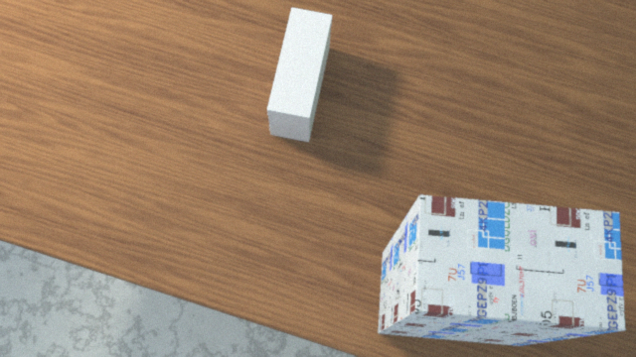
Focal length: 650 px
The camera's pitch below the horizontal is 73 deg.
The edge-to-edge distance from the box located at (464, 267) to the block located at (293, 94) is 161mm.
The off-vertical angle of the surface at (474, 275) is 90 deg.
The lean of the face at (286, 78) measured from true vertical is 90 deg.
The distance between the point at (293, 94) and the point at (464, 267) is 313mm.
